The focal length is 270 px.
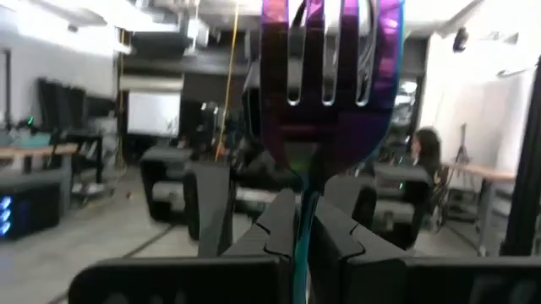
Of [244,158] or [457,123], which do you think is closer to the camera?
[244,158]

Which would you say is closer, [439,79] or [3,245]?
[3,245]

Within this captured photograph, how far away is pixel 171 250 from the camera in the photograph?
272.6 centimetres

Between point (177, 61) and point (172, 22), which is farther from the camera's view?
point (177, 61)

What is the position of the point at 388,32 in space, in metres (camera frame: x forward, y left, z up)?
(0.077, -0.032, 0.034)

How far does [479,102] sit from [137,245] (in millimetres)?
4833

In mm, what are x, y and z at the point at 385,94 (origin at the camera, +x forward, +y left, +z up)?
(80, -33, 18)

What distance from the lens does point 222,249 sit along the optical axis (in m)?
0.14

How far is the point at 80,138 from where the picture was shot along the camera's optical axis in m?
3.54

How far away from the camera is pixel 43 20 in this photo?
11.621 feet

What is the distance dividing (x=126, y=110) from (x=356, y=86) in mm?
6138

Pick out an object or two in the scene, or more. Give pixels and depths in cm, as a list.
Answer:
- blue fork [316,128]: 8.4 cm

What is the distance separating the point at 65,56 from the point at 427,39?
225.50 inches

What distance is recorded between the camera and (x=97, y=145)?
13.973ft

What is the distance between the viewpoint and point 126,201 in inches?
156.69

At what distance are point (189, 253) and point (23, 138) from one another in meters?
2.14

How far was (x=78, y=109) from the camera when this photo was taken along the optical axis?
137.89 inches

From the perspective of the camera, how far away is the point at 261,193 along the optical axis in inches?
7.13
